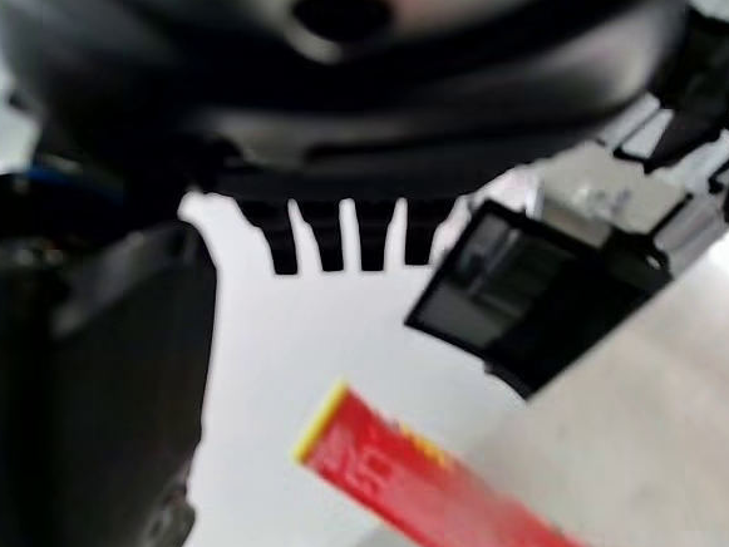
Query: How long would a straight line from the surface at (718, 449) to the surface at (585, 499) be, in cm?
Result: They're about 10.7 centimetres apart.
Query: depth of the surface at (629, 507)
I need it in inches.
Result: Roughly 9.3 inches from the viewpoint.
